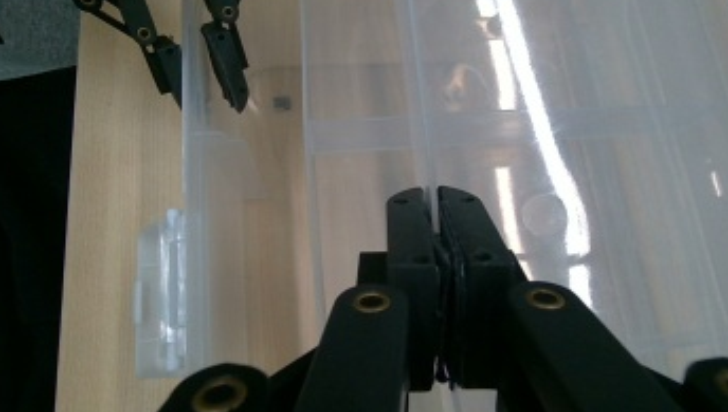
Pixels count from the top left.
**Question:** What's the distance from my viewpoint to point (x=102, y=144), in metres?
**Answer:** I'd estimate 0.295 metres.

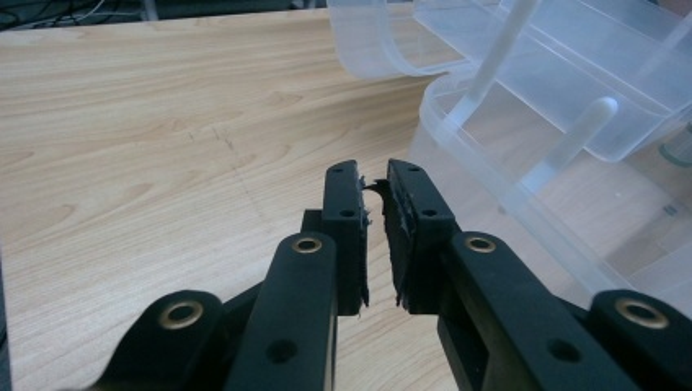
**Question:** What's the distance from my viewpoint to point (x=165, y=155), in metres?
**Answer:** I'd estimate 0.287 metres.

